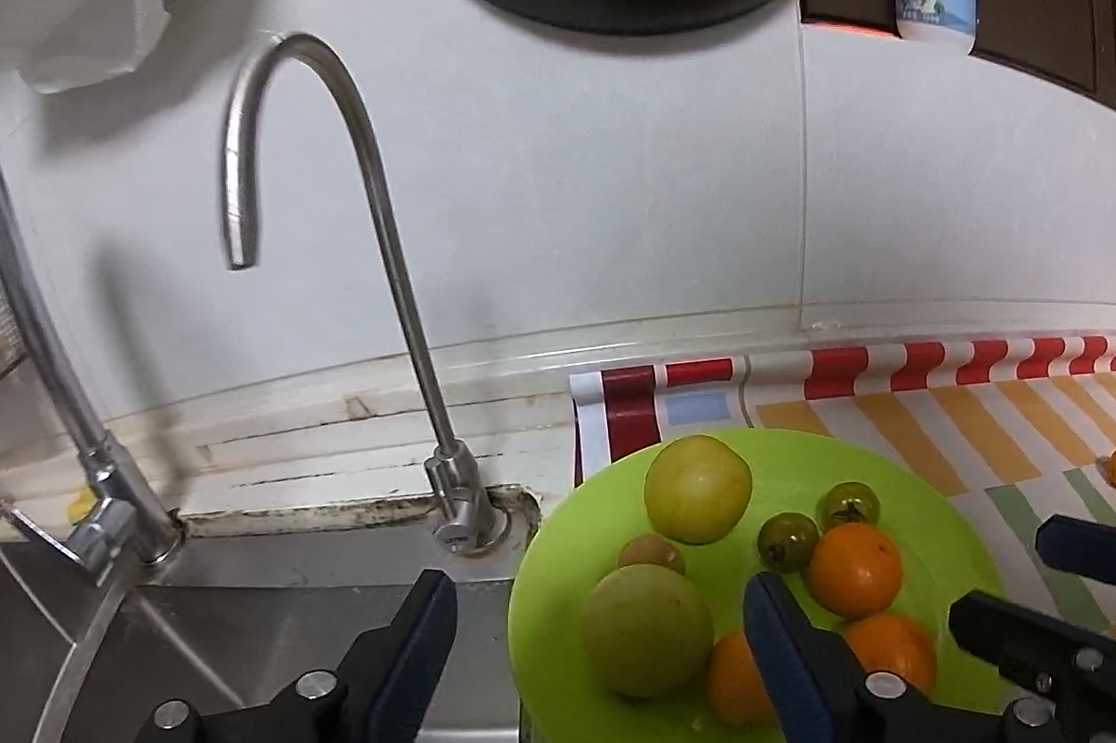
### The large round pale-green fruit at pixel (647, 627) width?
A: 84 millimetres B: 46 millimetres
B

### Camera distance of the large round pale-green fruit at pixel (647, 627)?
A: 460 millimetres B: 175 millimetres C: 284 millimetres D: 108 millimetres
B

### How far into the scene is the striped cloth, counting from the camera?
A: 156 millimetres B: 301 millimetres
B

